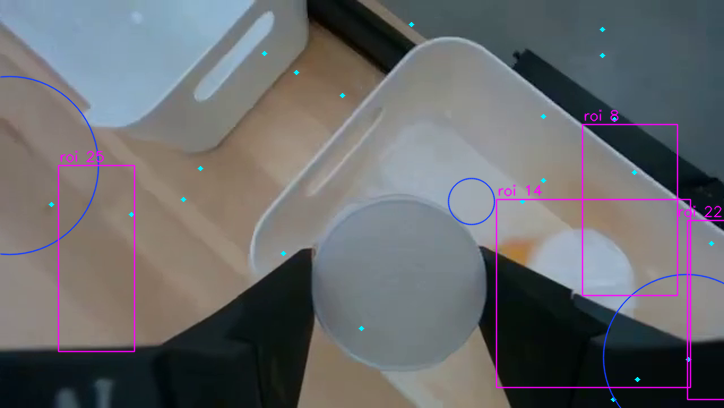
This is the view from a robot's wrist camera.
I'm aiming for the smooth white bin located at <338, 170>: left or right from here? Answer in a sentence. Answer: That's left.
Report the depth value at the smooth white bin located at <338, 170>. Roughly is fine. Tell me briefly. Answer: Maybe 0.19 meters.
